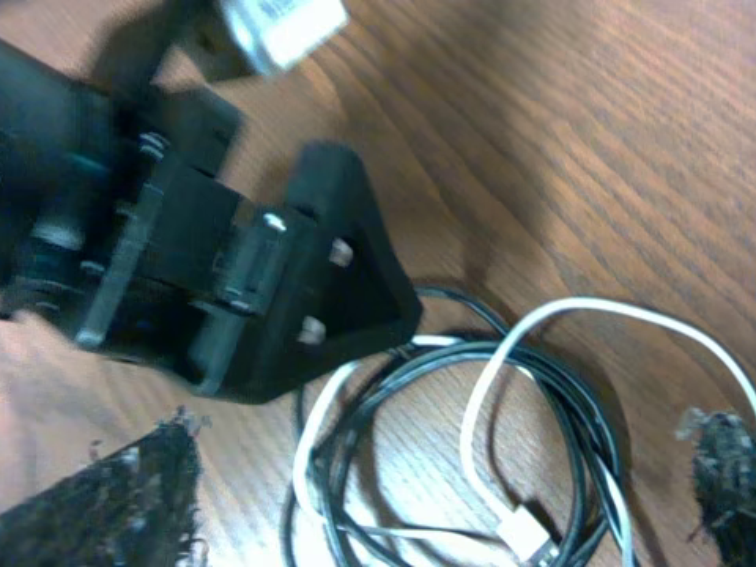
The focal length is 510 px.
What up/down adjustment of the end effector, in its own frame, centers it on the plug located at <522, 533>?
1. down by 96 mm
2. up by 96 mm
1
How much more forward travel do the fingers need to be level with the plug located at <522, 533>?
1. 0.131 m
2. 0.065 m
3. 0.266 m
2
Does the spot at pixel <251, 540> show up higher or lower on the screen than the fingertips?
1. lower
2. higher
1
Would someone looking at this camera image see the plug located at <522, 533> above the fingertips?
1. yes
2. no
2
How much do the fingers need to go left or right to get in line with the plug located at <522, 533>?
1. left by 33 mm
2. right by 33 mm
2
